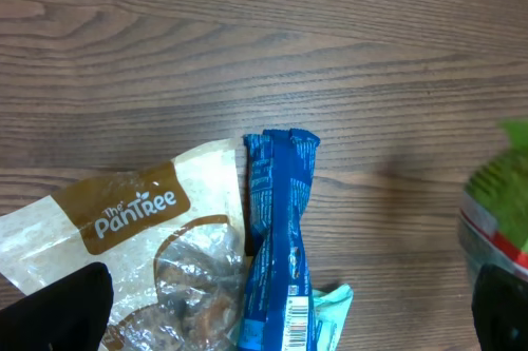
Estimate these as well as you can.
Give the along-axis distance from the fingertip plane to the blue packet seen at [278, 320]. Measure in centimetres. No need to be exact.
Roughly 8 cm.

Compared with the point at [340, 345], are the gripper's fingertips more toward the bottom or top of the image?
Top.

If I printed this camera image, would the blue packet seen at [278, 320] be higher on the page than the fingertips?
No.

